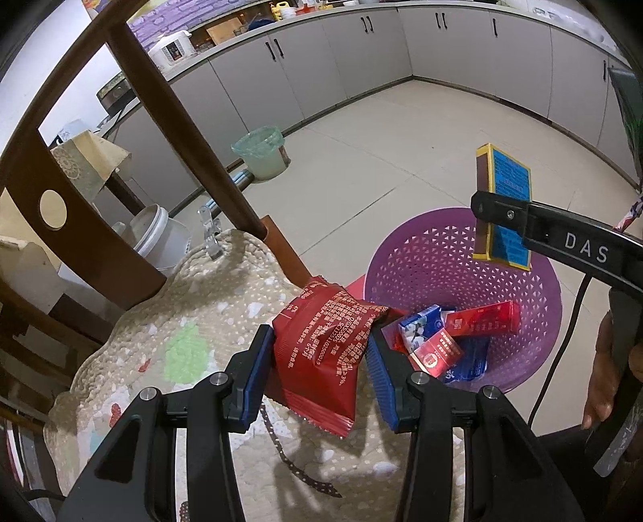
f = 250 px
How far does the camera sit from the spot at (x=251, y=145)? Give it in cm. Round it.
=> 116
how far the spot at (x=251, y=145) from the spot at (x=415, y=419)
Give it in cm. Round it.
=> 136
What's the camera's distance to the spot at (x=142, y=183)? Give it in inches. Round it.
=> 44
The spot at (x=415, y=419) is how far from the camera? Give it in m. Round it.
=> 0.06
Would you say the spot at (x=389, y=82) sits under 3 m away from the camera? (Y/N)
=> Y
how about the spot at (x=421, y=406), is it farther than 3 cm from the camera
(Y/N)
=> Y
